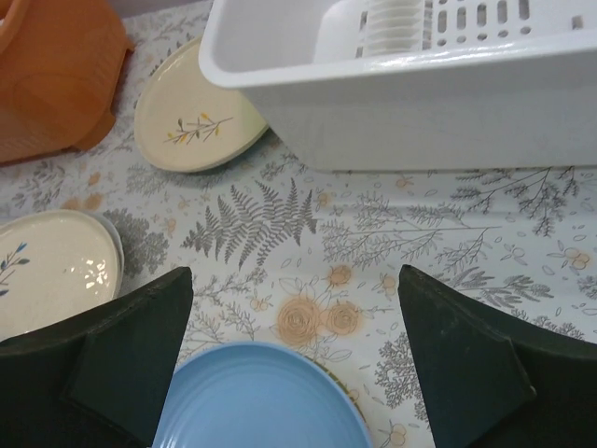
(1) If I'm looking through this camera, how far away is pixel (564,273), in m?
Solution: 0.279 metres, roughly.
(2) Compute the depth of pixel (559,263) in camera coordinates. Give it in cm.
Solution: Approximately 28.2 centimetres.
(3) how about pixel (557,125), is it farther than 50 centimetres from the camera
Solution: No.
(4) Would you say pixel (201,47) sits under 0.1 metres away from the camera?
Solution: No.
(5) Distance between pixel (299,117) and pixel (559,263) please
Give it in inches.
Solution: ~9.1 inches
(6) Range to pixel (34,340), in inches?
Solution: Its depth is about 2.9 inches.
